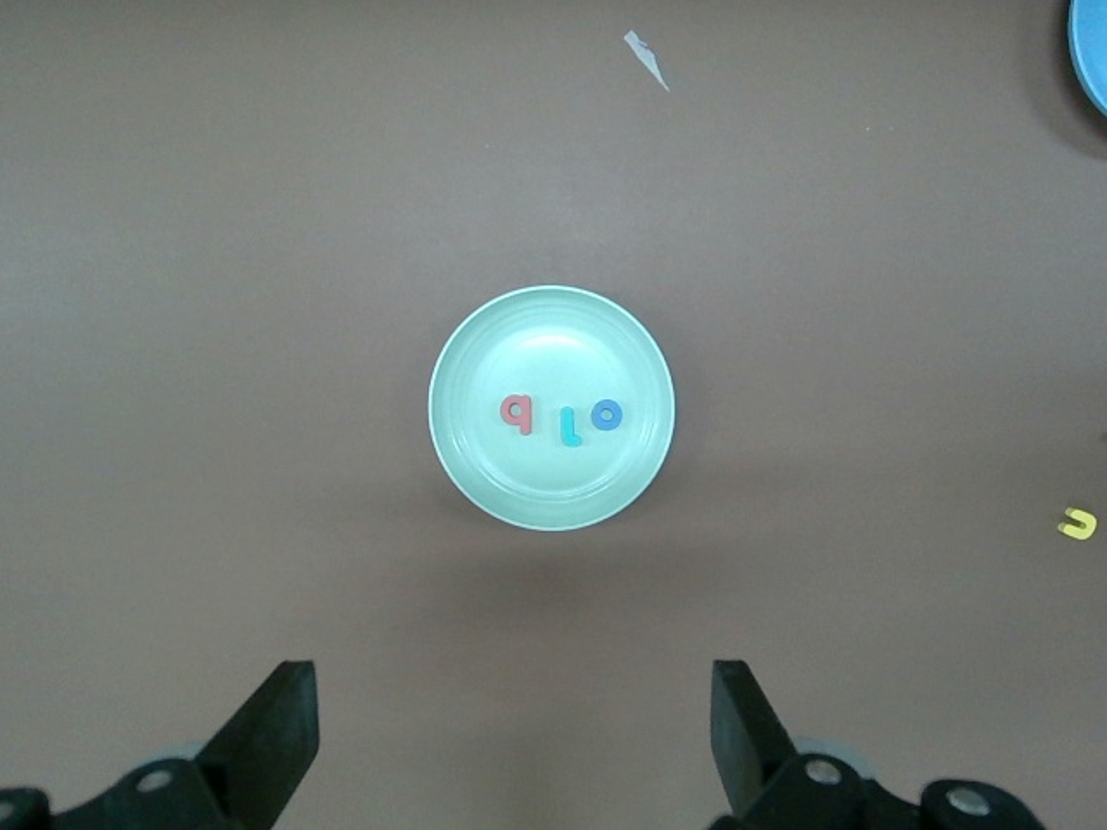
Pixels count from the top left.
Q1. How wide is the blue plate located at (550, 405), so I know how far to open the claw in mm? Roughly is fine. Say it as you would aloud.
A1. One hundred ninety-five millimetres

